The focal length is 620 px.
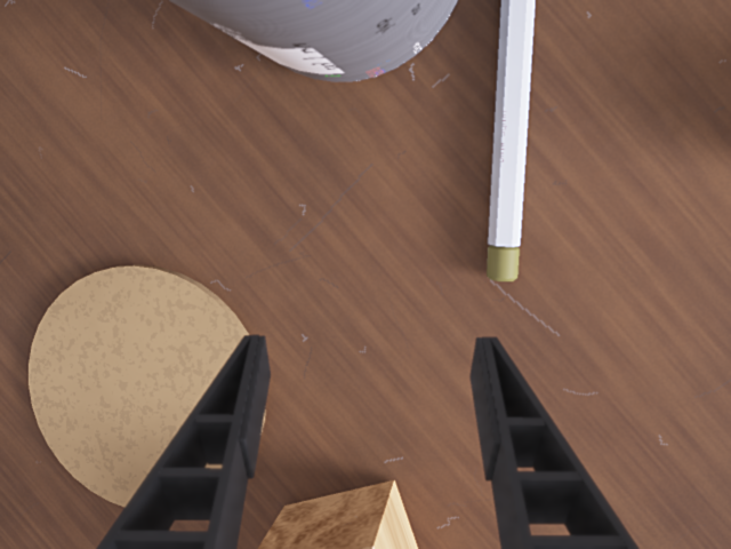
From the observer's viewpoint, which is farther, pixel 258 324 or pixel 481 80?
pixel 258 324

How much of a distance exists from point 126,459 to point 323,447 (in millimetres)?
73

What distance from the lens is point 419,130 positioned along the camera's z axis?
0.191 metres

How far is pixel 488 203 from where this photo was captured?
0.190 meters

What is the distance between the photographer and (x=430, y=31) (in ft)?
0.567

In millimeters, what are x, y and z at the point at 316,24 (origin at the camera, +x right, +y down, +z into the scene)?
(-10, -50, 125)

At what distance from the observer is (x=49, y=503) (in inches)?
9.35

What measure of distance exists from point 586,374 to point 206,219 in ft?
0.435

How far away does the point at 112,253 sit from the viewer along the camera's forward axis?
21.7 centimetres

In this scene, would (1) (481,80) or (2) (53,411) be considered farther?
(2) (53,411)

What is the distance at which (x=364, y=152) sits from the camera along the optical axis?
0.195m

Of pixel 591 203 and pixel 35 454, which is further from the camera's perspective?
pixel 35 454

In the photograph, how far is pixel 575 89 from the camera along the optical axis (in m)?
0.181

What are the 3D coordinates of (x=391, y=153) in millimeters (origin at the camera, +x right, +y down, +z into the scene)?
(8, -38, 193)

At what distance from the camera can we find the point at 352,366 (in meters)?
0.206

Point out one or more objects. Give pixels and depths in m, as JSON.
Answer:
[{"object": "pencil", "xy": [509, 138], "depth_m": 0.178}, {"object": "coaster", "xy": [126, 371], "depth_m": 0.218}]

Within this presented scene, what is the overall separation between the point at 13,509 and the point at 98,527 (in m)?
0.037

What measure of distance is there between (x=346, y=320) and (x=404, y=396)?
31 mm
